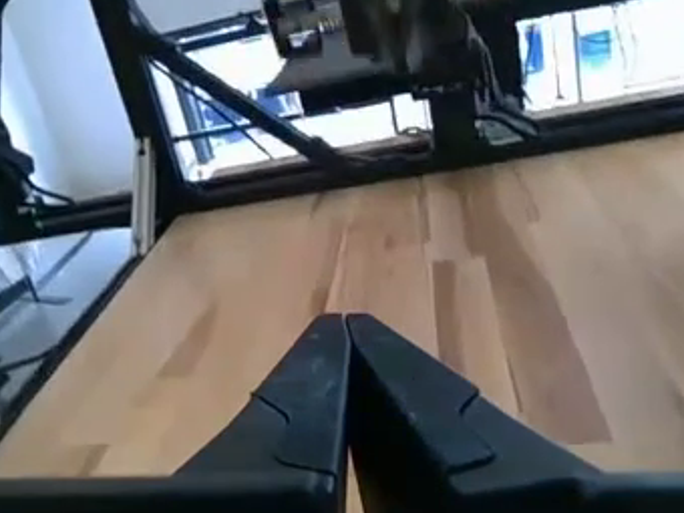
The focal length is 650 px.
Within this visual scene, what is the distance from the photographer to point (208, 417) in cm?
42.9

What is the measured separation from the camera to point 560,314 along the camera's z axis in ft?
1.485

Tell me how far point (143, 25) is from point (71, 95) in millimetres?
2327

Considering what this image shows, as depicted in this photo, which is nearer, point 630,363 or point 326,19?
point 630,363

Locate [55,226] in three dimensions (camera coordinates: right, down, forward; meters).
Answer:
(-0.380, -0.040, 0.833)

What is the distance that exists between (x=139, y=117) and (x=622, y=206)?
0.526 metres

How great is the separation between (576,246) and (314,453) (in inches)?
19.79

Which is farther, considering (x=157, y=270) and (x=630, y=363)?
(x=157, y=270)

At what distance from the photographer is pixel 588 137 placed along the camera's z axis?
27.90 inches

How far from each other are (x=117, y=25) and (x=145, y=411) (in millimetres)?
469

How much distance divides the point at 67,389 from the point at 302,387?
18.59 inches

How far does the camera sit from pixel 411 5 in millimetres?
423

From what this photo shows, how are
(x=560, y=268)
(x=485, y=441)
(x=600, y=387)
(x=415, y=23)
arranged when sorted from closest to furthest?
(x=485, y=441)
(x=600, y=387)
(x=415, y=23)
(x=560, y=268)

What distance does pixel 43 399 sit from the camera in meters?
0.488

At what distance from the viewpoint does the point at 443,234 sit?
595 mm

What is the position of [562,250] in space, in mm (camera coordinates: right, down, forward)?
(172, -5, 527)

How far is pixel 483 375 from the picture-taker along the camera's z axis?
0.414m

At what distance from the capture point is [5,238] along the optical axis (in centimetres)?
82.9

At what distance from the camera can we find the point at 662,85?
75.7cm

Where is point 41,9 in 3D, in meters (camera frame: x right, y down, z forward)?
(-1.279, -1.053, 2.624)

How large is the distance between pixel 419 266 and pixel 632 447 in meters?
0.240

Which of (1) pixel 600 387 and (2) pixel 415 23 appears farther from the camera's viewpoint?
(2) pixel 415 23

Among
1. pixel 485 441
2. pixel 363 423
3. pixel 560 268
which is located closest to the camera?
pixel 485 441
